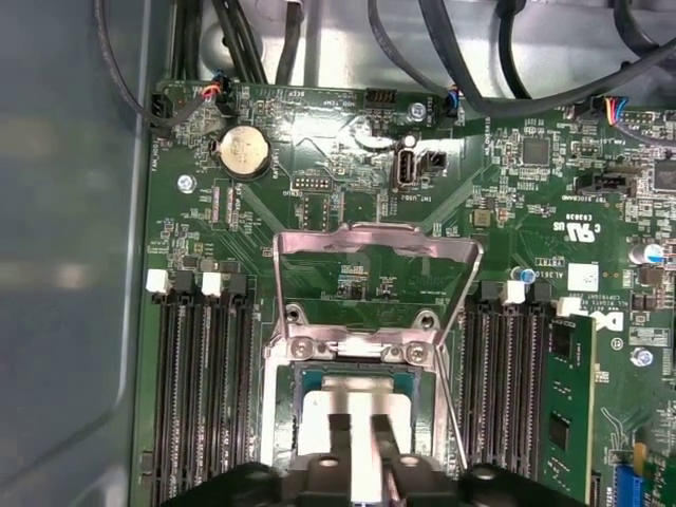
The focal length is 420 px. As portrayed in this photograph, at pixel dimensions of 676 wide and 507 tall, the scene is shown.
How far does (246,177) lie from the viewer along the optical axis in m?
0.173

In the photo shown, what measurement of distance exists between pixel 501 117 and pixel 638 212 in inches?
2.83

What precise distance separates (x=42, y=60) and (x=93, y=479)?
0.451ft

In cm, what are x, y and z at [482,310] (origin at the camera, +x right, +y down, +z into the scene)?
(6.0, 2.1, 17.1)

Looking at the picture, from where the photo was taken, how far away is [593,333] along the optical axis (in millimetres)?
144

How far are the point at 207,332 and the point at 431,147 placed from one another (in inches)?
4.72

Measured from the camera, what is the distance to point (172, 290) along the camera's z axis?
0.164 meters

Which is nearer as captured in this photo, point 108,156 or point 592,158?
point 108,156

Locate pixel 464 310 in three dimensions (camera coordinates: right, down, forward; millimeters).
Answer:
(53, 22, 173)

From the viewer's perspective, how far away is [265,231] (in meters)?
0.174

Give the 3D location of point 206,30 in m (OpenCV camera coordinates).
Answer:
(-0.060, -0.105, 0.191)

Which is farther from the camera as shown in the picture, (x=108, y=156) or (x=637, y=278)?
(x=637, y=278)

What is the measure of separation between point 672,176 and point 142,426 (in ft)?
0.808

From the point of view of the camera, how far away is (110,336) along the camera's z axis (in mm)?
154

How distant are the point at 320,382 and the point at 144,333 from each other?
0.074m

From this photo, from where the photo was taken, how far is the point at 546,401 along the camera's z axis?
167mm

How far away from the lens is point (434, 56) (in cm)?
19.1

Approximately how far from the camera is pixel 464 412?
0.172 metres

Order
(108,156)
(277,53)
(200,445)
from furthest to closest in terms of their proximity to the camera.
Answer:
(277,53) → (200,445) → (108,156)

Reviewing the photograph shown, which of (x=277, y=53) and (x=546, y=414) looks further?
(x=277, y=53)

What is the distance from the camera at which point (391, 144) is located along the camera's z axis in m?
0.176

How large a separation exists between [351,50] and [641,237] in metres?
0.151

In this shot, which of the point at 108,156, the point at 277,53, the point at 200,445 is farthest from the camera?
the point at 277,53
